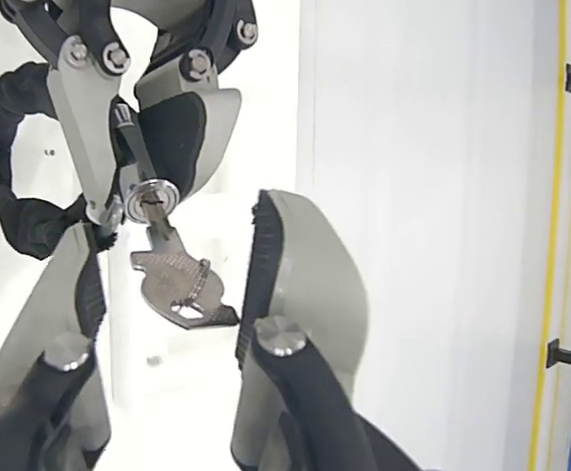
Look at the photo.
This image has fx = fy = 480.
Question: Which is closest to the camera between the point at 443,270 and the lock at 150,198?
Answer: The lock at 150,198

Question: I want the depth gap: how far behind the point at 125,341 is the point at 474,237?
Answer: 5.8 ft

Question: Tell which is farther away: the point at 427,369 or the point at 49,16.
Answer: The point at 427,369

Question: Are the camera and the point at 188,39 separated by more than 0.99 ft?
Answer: No

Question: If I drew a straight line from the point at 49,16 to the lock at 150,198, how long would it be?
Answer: 0.2 ft

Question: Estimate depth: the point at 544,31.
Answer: 8.3 ft

